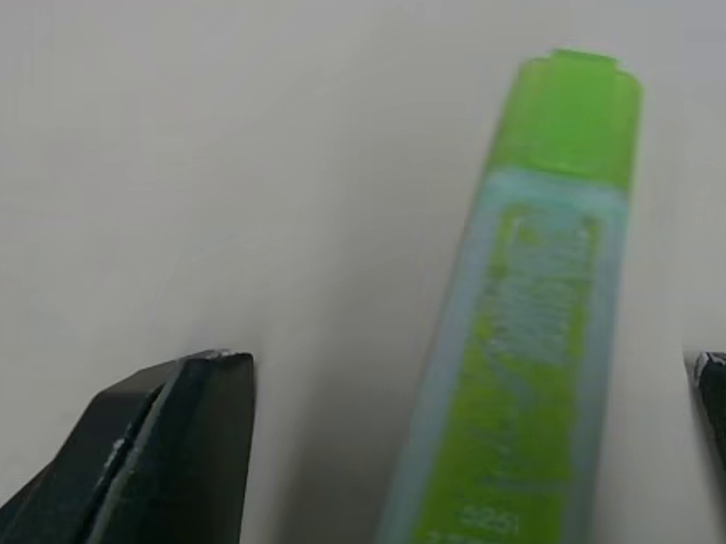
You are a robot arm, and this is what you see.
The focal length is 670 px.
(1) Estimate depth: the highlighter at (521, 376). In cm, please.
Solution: 8.5cm
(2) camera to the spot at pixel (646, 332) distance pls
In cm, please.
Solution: 10.7cm
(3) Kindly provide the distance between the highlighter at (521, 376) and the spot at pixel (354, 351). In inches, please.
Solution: 1.2in
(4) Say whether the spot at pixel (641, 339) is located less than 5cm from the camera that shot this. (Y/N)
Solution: N
